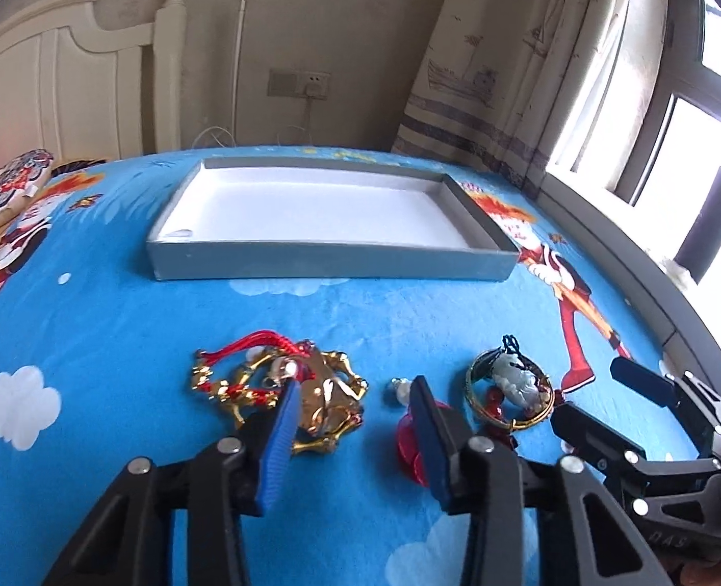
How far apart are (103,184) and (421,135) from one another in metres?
0.637

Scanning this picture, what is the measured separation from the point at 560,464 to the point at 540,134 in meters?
0.562

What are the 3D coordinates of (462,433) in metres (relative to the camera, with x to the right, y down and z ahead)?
(0.030, 0.040, 0.081)

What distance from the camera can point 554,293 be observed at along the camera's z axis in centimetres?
27.4

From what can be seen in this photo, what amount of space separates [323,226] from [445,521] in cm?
23.9

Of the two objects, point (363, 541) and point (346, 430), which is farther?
point (346, 430)

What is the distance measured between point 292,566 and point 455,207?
359mm

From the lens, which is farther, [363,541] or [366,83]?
[366,83]

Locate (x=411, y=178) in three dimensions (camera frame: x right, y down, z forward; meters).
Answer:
(0.062, -0.139, 0.361)

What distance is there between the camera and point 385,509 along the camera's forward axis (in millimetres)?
117

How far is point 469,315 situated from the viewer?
224 millimetres

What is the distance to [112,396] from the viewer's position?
0.124 metres

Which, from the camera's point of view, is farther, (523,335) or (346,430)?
(523,335)

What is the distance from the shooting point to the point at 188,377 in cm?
14.6

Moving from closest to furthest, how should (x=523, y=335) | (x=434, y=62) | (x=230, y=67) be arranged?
(x=523, y=335) → (x=434, y=62) → (x=230, y=67)

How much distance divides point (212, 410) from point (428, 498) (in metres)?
0.114

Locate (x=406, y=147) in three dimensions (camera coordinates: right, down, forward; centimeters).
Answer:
(11.0, -35.0, 69.4)

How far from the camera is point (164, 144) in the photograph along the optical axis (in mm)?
696

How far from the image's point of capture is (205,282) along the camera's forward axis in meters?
0.198

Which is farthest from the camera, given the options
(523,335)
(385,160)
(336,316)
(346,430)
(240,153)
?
(385,160)

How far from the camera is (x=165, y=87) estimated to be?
0.586 metres

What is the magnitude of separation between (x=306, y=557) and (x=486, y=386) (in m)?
0.139

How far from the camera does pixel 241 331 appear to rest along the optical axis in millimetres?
176
